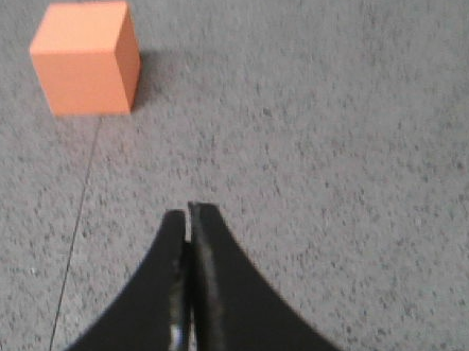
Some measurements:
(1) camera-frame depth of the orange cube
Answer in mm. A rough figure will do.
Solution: 358
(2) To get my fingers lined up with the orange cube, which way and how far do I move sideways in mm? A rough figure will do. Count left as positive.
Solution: 73
